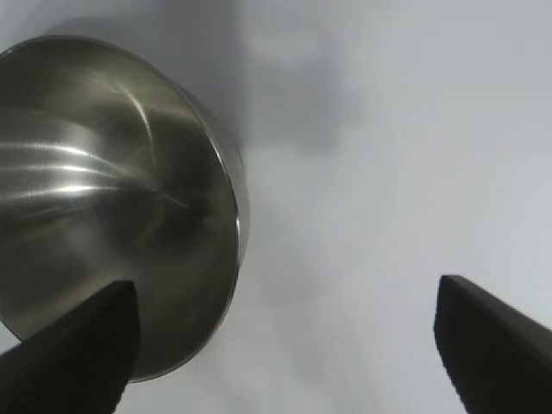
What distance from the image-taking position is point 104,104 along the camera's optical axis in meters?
0.289

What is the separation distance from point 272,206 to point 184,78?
0.352 ft

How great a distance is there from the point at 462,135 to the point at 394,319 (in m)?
0.122

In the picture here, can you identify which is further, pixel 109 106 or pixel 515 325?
pixel 109 106

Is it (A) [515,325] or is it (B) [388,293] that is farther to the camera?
(B) [388,293]

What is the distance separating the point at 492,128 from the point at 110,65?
22.0 centimetres

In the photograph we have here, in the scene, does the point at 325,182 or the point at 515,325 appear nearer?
the point at 515,325

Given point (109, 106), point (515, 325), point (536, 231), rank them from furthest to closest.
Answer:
point (109, 106)
point (536, 231)
point (515, 325)

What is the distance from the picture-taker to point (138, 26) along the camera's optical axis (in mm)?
310

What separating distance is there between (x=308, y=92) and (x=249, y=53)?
47 mm

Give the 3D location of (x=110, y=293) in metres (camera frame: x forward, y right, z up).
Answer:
(0.108, -0.041, -0.023)

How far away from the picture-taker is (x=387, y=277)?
285 millimetres

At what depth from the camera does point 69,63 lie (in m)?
0.247

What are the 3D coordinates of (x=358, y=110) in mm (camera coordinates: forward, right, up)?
(277, 49, 54)

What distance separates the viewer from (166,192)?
12.44 inches

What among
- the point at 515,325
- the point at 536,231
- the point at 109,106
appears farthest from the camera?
the point at 109,106

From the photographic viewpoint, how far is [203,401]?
33.3 centimetres

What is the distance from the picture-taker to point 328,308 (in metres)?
0.298

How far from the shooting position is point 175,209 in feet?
1.036

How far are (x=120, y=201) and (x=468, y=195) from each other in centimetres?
23.6

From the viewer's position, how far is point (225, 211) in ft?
0.993

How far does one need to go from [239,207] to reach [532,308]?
0.607 feet

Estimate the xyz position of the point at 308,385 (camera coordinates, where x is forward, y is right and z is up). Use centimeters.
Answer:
(30.9, 2.0, -13.1)
